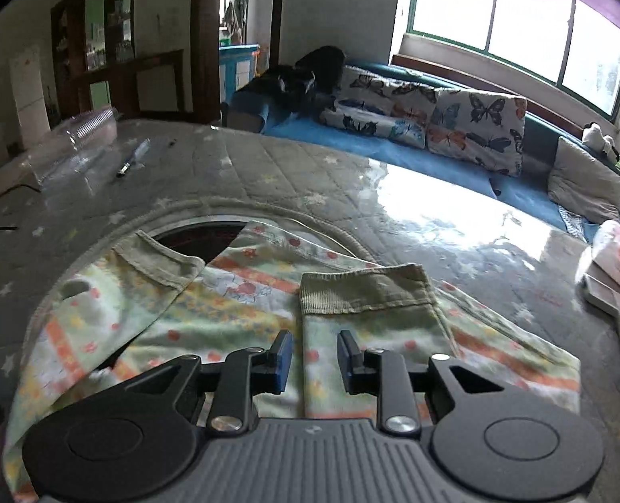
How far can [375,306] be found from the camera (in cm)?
21.3

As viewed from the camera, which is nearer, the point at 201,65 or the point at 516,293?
the point at 516,293

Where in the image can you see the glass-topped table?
(454, 228)

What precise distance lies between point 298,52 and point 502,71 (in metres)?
1.592

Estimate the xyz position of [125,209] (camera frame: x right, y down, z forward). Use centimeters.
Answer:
(-21.6, -5.2, 29.9)

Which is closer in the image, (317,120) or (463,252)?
(463,252)

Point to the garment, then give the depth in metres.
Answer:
(249,292), 0.226 metres

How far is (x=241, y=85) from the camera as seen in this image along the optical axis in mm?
3038

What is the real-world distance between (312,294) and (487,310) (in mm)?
152

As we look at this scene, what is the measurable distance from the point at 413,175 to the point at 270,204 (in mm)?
220

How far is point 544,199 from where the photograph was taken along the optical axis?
3.987 feet

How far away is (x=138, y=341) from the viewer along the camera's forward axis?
7.00 inches

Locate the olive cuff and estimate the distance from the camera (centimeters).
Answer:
(366,294), 22.0 centimeters

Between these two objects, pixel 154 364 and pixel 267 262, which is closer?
pixel 154 364

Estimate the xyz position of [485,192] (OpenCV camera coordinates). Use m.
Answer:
(0.785, -0.274, 1.149)

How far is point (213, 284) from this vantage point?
8.95 inches

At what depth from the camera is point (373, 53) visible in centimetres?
156.7

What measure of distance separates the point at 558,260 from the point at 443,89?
1.483 m

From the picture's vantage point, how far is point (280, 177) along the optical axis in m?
0.365

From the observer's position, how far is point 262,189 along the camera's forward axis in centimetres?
34.0
